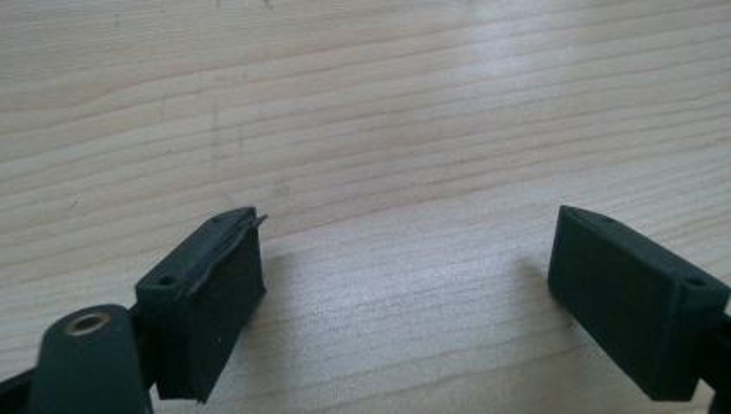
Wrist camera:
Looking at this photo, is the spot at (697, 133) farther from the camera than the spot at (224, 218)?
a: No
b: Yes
b
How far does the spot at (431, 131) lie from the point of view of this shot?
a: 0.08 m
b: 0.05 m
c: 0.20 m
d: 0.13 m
d
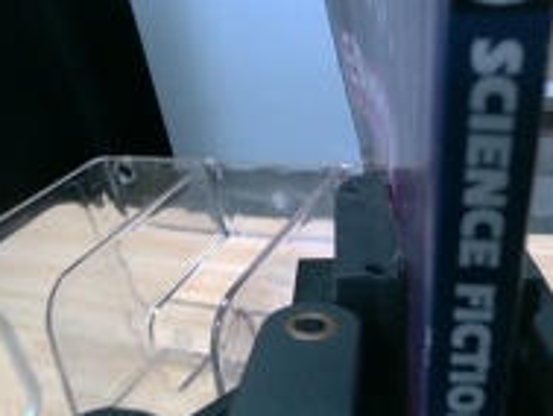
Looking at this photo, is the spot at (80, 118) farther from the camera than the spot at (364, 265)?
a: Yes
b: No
a
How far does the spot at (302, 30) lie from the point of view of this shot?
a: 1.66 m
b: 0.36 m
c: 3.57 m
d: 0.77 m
a
